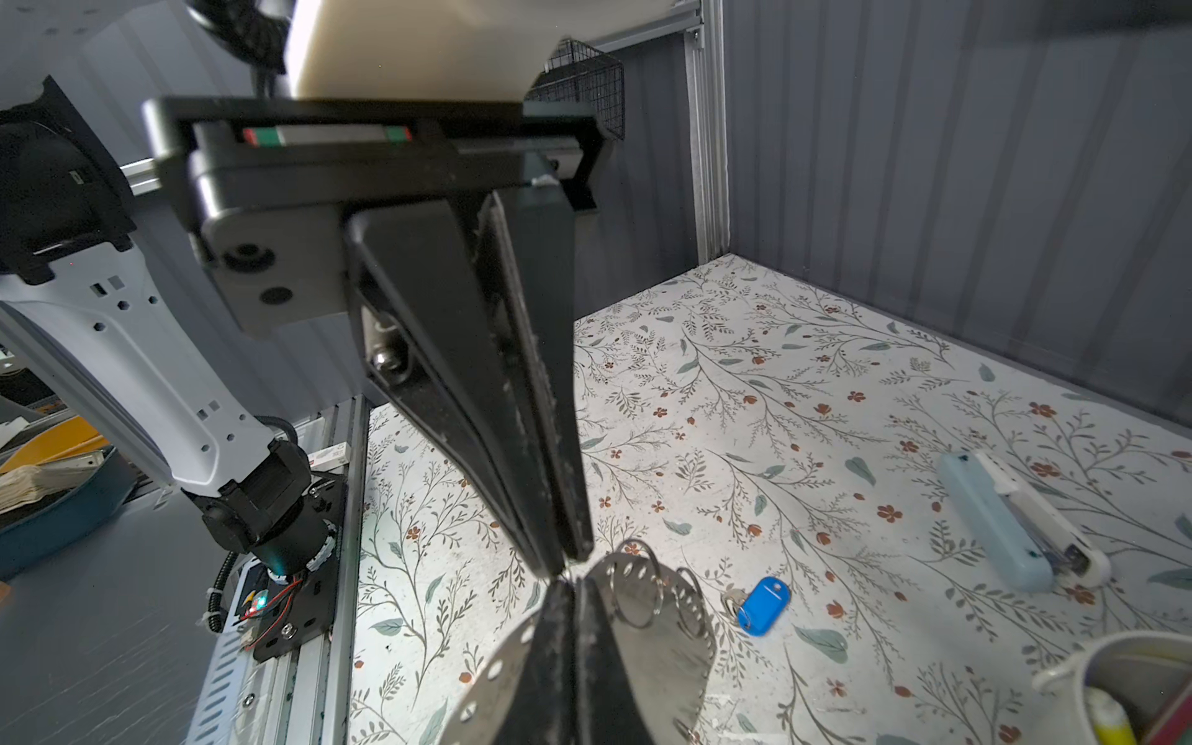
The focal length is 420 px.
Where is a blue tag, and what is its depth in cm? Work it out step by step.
Position in the image: (759, 611)
Edge pixels: (745, 631), (781, 581)
Size in the image = √((781 − 745)² + (631 − 581)²) = 62 px
Real size ≈ 4.7 cm
Distance = focal length × real size ÷ size in the image = 420 × 4.7 ÷ 62 = 31.8 cm
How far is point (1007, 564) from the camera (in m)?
0.291
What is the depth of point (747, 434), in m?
0.457
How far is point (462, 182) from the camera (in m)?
0.091
